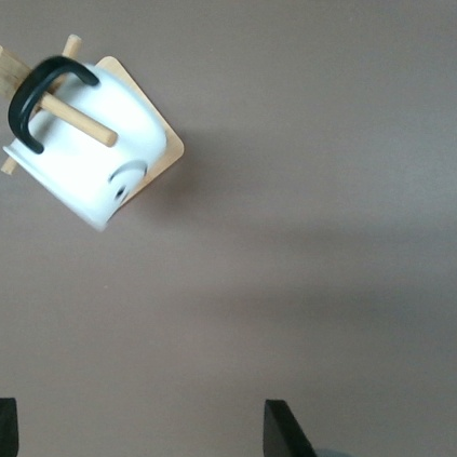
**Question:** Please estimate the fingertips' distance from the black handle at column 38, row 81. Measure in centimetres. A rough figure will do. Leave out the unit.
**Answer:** 20

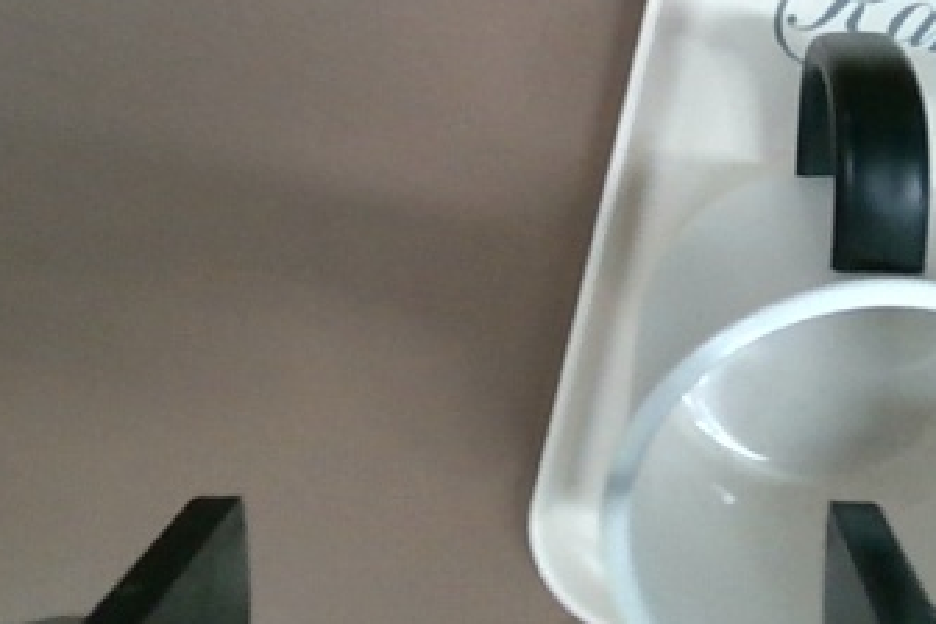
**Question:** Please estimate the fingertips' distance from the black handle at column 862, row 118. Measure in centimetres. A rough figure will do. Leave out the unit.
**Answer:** 9

